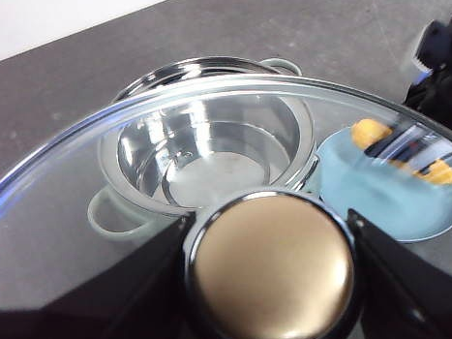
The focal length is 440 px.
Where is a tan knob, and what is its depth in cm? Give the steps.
Pixel: (273, 275)
Opposite edges: (198, 289), (351, 258)
Apparent span = √((351 − 198)² + (289 − 258)²) = 156 px
Physical span ≈ 3.5 cm
Depth = focal length × physical span / apparent span = 440 × 3.5 / 156 = 9.9 cm
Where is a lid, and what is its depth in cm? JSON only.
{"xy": [57, 222], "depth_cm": 52.7}
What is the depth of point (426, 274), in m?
0.091
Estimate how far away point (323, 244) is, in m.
0.102
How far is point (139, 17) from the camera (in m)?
0.864
